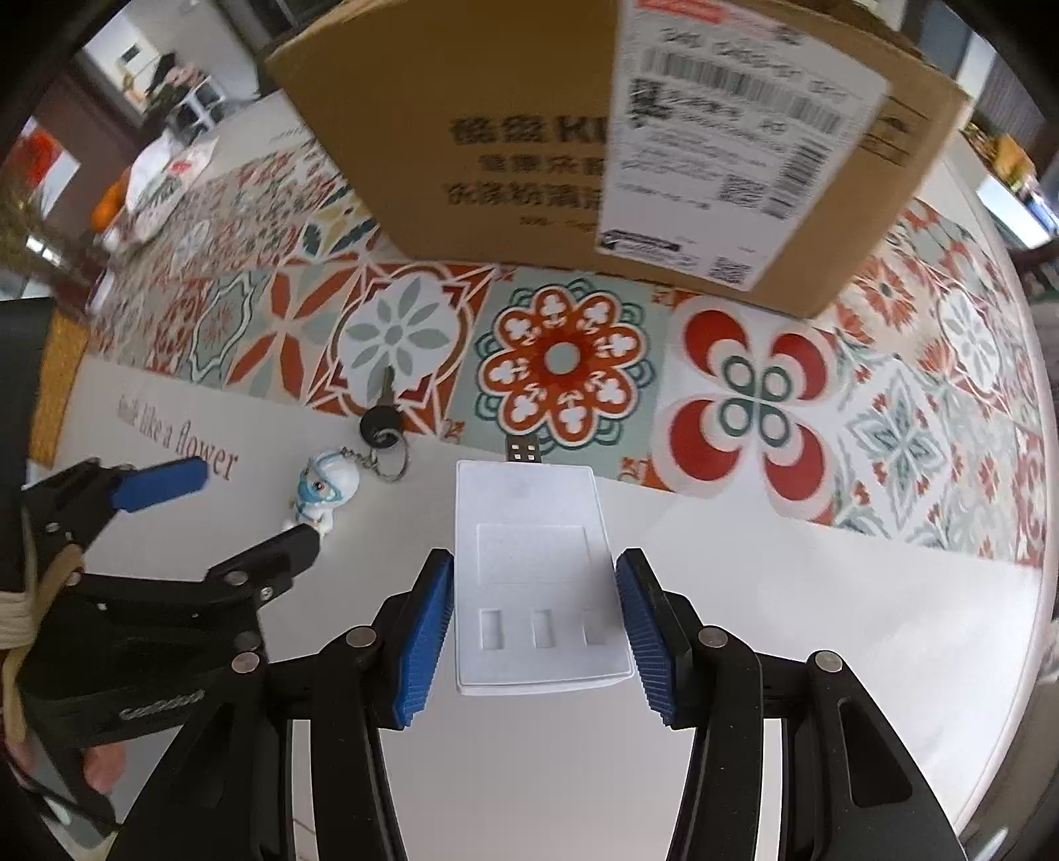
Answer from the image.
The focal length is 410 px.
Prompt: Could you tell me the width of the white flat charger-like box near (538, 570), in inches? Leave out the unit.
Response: 1.8

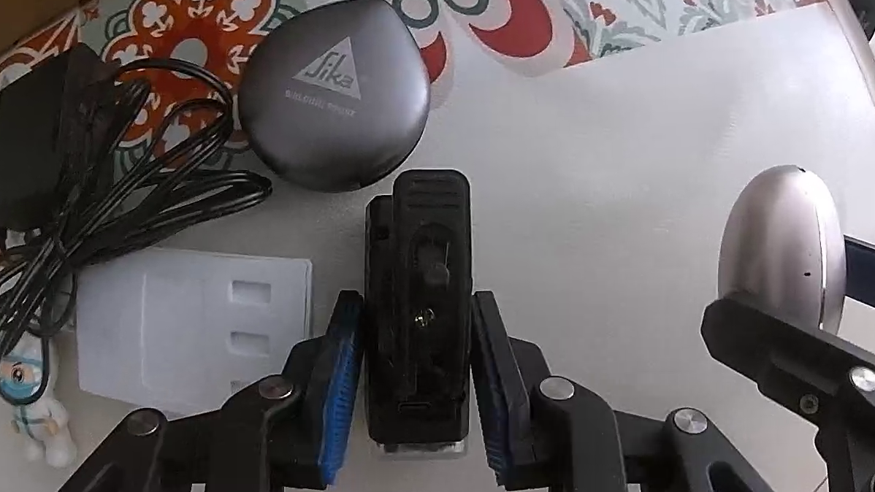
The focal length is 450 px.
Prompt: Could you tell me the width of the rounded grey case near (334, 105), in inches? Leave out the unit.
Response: 2.0

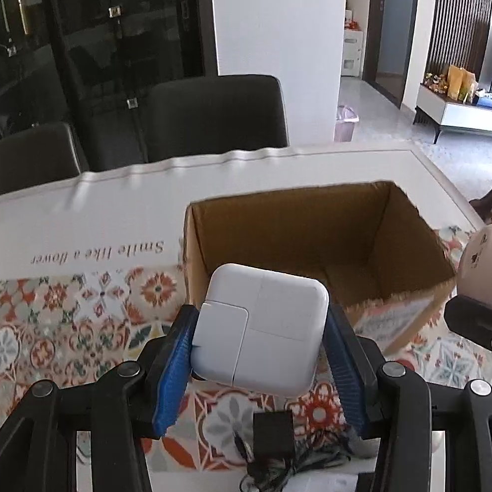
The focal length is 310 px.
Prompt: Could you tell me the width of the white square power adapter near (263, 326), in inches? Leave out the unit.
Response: 1.7

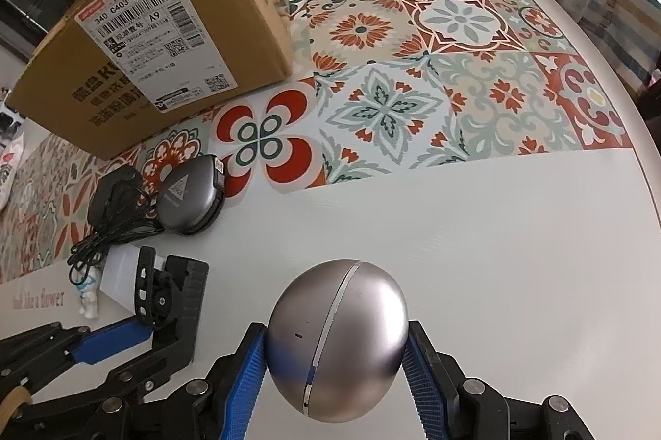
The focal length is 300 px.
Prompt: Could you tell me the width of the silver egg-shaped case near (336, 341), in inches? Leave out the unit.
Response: 2.0

